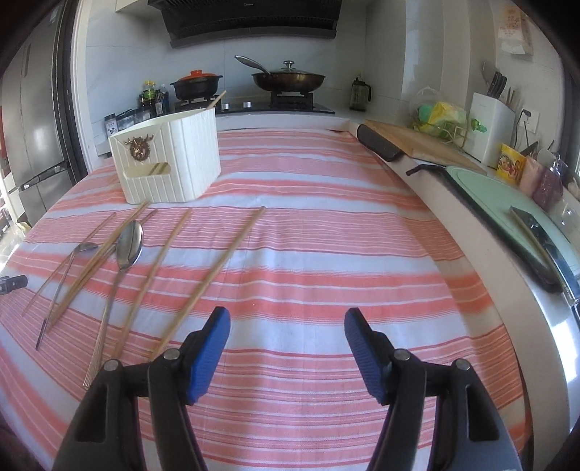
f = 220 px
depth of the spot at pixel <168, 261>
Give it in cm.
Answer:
21.4
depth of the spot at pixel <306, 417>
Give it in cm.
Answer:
11.3
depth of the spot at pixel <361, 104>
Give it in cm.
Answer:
95.1
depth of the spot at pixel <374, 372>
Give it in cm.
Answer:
6.8
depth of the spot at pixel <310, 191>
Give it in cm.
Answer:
32.1
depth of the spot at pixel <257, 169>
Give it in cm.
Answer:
37.3
